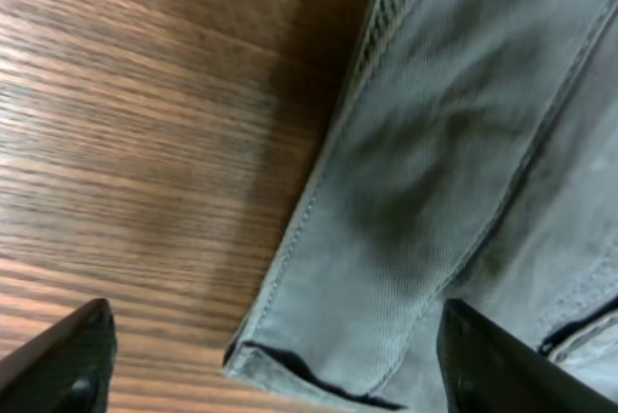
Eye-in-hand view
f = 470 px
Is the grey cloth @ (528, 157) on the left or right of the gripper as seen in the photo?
right

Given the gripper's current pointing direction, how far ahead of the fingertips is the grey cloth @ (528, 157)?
roughly 2.9 centimetres

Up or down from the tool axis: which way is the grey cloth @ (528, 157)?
up

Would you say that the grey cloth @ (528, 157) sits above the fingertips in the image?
yes

